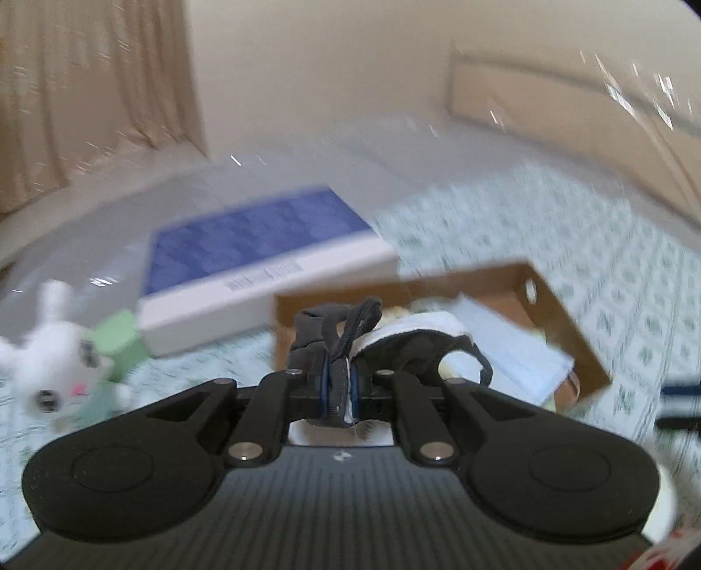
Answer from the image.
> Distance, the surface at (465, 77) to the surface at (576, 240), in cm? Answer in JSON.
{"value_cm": 123.8}
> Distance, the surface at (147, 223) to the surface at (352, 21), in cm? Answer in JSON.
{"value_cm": 108.1}
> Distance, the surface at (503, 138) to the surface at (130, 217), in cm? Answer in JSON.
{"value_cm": 133.9}
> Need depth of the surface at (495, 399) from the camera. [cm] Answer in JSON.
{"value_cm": 7.5}
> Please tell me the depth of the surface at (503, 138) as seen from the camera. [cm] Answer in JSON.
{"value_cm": 112.5}
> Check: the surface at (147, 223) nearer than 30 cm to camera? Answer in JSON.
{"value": false}
